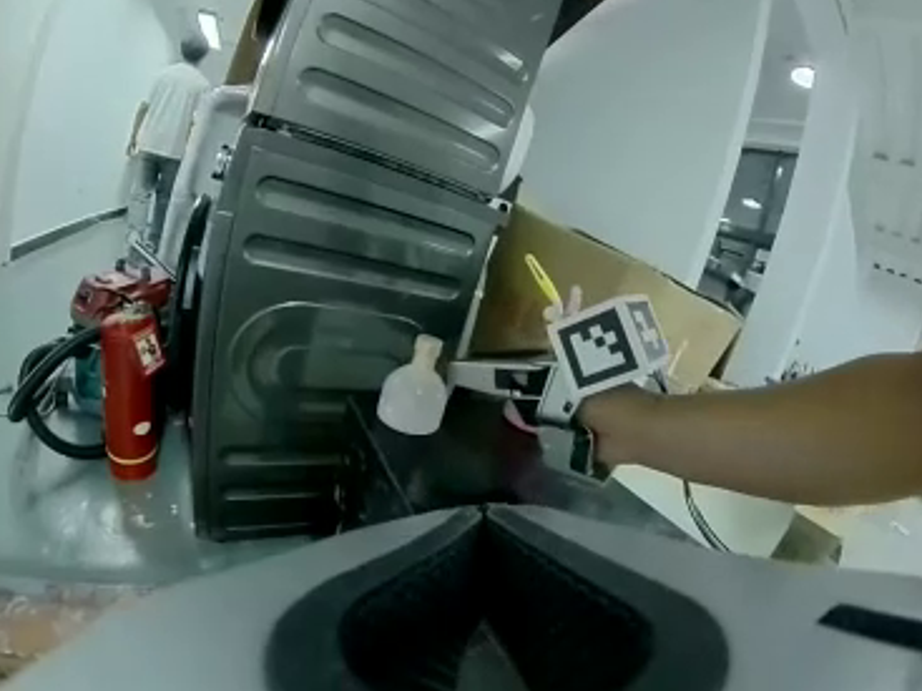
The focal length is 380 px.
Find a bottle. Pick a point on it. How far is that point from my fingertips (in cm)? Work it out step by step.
Where the fingertips would meet: pixel (500, 505), depth ≈ 11.0 cm
Bottle: pixel (413, 393), depth ≈ 42.5 cm
Forward = object depth - fingertip depth = 42.5 - 11.0 = 31.5 cm
Right of the fingertips ≈ -7.7 cm
Down from the fingertips ≈ 1.8 cm
Straight-line distance = sqrt(forward^2 + right^2 + down^2) = sqrt(31.5^2 + (-7.7)^2 + 1.8^2) = 32.5 cm
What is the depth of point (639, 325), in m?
0.281
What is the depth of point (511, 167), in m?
0.778
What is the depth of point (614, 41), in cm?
150.2
